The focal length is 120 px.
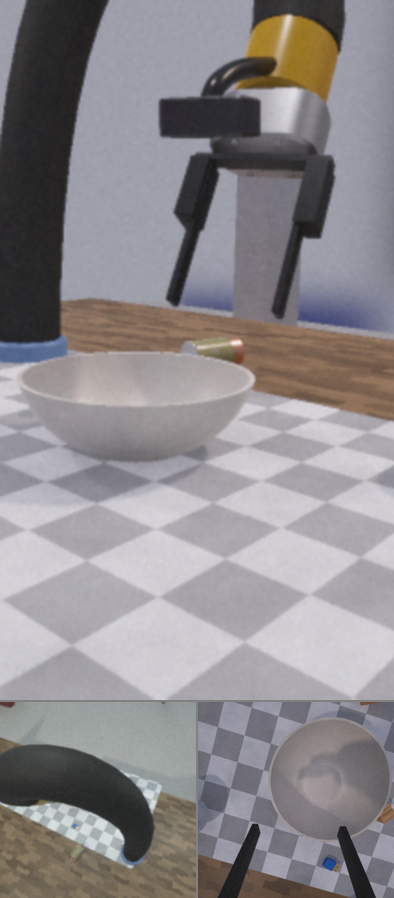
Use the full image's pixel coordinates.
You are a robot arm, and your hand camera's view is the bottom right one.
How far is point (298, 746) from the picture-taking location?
0.559ft

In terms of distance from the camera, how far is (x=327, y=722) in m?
0.150

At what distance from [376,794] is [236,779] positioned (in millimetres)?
220

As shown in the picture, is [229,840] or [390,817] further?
[229,840]

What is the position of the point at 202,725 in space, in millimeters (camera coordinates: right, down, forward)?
(-155, -124, 195)

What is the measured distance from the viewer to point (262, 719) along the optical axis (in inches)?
7.64

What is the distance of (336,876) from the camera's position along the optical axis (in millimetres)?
215

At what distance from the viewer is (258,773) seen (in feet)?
0.659

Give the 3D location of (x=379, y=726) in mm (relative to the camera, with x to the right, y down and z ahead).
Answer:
(138, -123, 195)

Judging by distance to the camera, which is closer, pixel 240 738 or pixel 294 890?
pixel 240 738

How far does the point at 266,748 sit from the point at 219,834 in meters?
0.171

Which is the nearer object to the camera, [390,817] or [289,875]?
[390,817]

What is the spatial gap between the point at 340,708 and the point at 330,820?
0.608 ft

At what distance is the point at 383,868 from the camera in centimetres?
21.4

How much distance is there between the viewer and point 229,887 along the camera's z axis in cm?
6.8

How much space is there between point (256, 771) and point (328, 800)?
5.21 inches

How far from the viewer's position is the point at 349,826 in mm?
171

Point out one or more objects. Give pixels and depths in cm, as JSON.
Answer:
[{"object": "cube", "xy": [386, 814], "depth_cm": 18.2}, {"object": "bowl", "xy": [330, 778], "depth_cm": 19.8}, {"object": "plug", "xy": [330, 864], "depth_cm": 20.5}]
